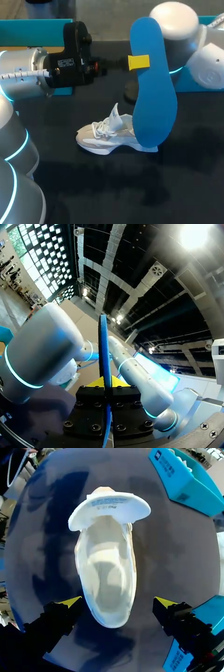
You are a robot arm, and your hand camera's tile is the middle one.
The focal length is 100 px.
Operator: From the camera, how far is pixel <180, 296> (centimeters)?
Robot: Its depth is about 416.5 cm.
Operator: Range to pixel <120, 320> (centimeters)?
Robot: Looks like 944.6 cm.
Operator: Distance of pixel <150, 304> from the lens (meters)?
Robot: Maybe 6.128 m.
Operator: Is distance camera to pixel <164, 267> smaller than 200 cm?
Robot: Nope
